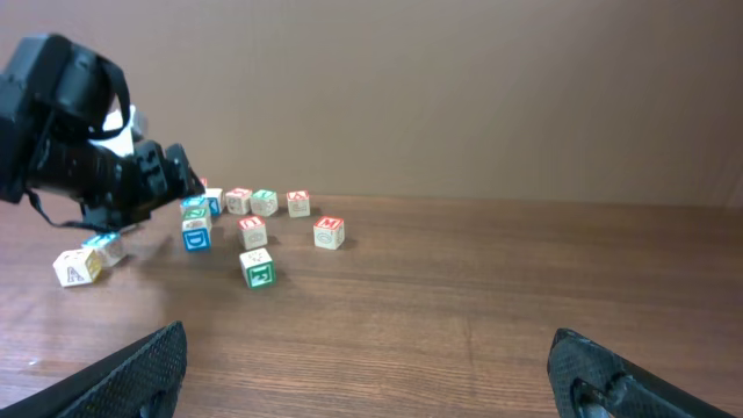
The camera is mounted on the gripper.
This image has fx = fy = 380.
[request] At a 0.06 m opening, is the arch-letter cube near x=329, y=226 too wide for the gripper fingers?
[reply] no
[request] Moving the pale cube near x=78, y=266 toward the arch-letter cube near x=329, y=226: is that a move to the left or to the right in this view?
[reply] right
